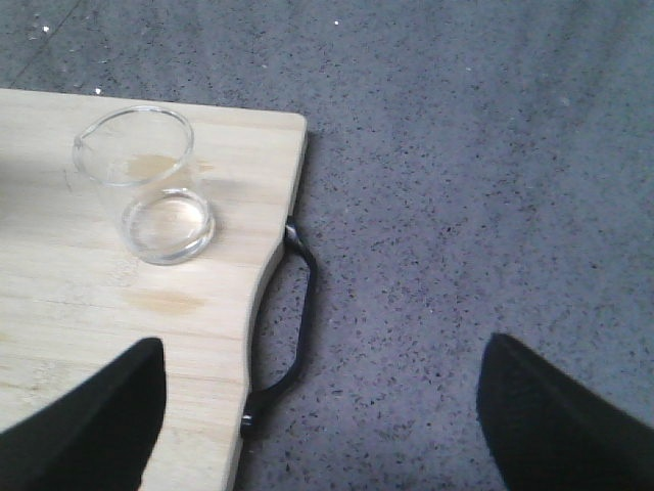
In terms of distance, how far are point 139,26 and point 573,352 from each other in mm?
389

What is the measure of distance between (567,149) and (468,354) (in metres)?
0.165

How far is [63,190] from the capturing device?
273mm

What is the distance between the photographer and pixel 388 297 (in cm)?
25.3

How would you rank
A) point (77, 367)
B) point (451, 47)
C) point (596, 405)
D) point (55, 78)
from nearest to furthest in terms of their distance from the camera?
1. point (596, 405)
2. point (77, 367)
3. point (55, 78)
4. point (451, 47)

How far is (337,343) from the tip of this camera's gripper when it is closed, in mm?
121

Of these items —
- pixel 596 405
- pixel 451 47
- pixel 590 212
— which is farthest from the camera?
pixel 451 47

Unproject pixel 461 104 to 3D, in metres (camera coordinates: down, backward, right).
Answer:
(-0.090, -0.350, 0.091)

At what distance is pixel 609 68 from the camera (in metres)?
0.379

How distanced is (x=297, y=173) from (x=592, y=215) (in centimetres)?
17.0

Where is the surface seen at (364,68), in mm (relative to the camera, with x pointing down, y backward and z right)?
(-125, -376, 25)

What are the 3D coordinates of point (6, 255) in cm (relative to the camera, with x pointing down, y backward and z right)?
(1.0, -24.6, -15.8)

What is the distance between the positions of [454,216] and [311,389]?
5.08 inches

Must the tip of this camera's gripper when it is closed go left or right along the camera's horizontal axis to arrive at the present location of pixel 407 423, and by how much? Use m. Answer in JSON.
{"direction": "right", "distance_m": 0.032}

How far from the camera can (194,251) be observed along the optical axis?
9.71 inches

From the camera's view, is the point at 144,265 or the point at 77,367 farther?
the point at 144,265

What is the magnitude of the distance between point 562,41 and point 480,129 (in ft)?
0.448

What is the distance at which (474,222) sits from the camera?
0.284 m

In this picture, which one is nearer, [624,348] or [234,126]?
[624,348]

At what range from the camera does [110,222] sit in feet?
0.851

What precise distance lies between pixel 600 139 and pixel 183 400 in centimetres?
29.6

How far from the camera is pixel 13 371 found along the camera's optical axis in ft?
0.682

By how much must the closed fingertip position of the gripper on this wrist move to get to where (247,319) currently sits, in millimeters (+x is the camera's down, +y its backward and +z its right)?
(6, -107, -38)

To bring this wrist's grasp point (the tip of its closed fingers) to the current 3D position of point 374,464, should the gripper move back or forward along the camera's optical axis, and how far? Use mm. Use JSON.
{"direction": "forward", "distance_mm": 87}

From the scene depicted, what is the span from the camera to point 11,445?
2.83 inches

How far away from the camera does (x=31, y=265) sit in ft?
0.793

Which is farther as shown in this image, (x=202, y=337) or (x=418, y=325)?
(x=418, y=325)
